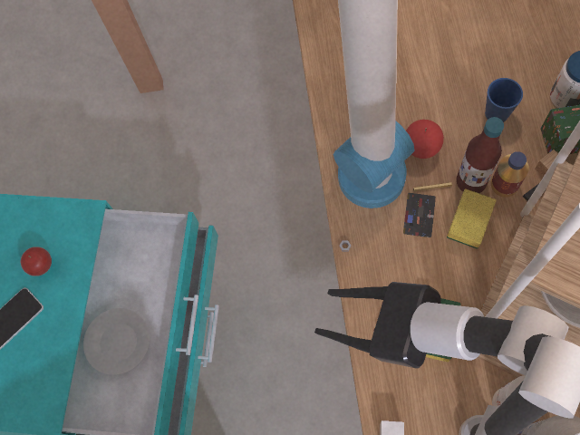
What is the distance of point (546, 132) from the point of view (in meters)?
1.401

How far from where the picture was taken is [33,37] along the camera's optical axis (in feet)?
8.492

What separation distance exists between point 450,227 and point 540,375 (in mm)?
702

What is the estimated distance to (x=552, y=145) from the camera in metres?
1.377

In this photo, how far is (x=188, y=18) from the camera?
257.0 centimetres

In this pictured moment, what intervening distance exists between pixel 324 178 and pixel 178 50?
1.297 meters

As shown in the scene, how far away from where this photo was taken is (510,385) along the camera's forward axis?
3.704 feet

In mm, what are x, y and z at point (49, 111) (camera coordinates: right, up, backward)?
(-824, 362, -2476)

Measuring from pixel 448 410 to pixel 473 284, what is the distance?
0.236m

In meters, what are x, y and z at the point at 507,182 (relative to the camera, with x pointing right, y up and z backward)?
(0.400, 0.064, -1.325)

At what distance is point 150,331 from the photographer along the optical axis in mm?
1790

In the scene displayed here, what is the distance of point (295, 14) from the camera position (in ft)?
5.136

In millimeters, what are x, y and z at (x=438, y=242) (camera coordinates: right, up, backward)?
(281, -47, -1363)

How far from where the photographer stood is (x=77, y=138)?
7.981ft

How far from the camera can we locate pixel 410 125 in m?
1.391

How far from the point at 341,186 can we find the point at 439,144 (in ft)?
0.666
